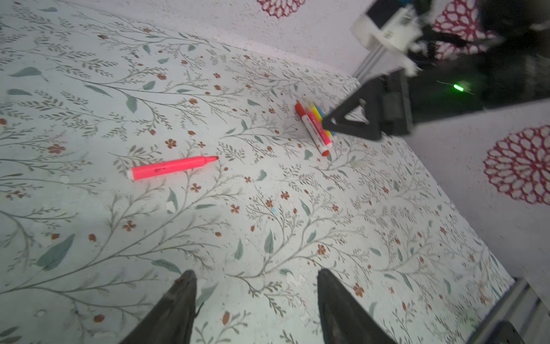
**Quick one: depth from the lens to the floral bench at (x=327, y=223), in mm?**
331 millimeters

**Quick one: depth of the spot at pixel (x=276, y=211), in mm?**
305 millimeters

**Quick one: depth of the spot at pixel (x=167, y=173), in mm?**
263 millimeters

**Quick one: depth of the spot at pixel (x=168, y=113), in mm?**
324 millimeters

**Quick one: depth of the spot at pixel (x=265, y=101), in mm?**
452 millimeters

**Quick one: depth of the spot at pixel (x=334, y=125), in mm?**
267 millimeters

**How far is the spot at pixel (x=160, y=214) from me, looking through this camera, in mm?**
238 millimeters

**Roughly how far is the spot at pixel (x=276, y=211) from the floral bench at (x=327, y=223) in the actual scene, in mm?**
97 millimeters

